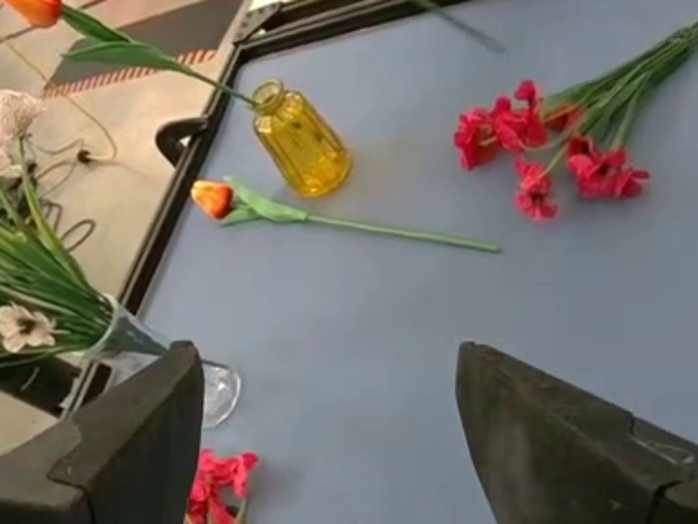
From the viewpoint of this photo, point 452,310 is 17.2 in away.
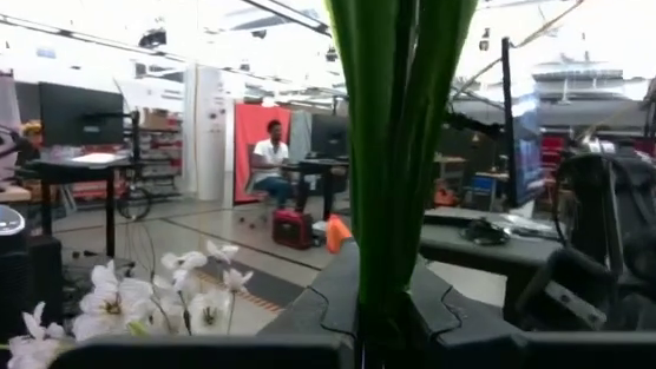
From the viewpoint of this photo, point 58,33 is 171.9 in away.
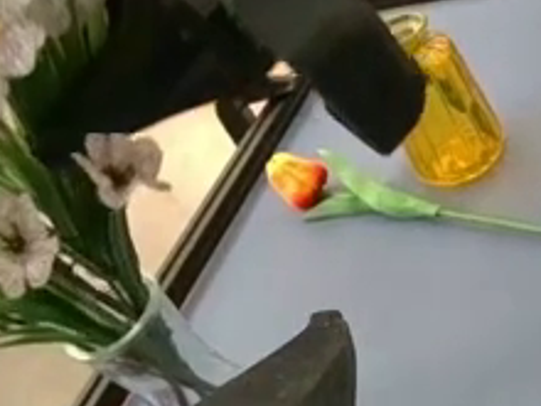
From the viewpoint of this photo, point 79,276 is 12.6 in away.
